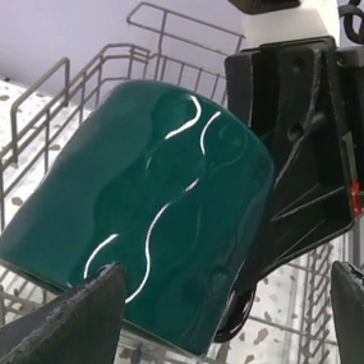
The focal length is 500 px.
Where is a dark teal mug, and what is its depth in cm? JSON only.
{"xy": [145, 213], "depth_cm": 16.6}
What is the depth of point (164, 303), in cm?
16.6
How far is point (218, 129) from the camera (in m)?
0.185
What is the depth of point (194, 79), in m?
0.879
